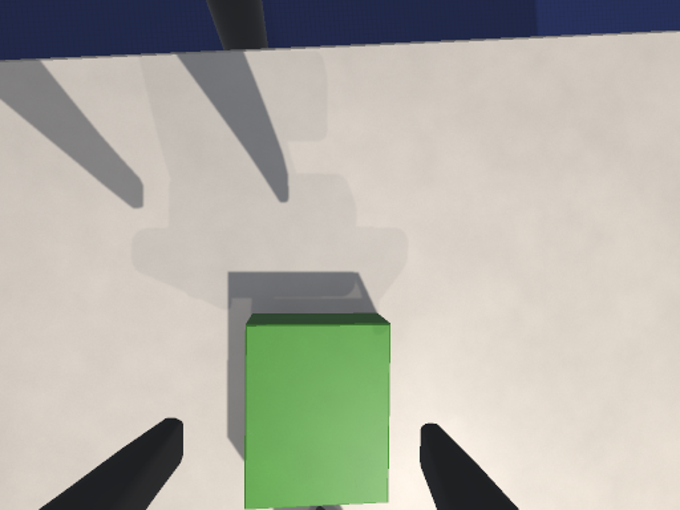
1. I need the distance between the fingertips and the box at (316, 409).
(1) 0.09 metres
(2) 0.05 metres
1
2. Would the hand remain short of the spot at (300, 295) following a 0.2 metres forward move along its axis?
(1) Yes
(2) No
2
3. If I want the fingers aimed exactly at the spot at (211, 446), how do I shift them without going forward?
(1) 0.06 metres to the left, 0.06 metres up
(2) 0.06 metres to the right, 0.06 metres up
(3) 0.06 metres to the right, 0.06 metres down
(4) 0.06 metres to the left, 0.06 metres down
4
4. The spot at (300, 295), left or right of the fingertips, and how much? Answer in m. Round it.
0.01 metres to the left
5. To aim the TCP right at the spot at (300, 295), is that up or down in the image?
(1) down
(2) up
2
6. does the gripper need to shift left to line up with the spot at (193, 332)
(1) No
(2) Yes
2
